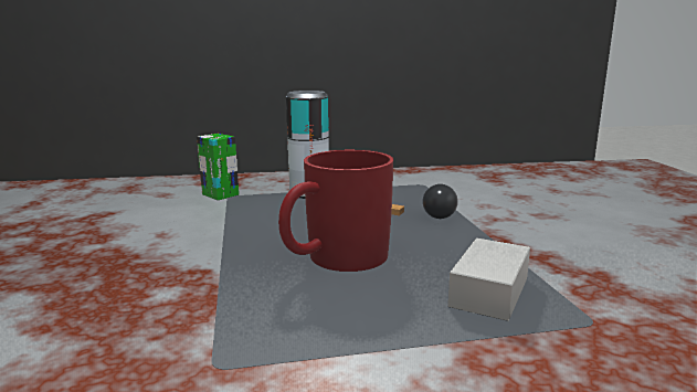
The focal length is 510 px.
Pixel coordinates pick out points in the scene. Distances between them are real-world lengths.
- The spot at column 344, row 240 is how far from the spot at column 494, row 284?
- 5.3 inches
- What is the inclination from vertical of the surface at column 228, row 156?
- 0°
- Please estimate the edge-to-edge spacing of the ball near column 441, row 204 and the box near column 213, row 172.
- 9.7 inches
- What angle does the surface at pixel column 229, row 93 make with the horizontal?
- 90°
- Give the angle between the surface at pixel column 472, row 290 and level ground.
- 90°
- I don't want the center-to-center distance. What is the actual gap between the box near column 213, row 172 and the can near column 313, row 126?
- 2.7 inches
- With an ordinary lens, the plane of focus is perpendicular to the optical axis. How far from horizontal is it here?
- 73°
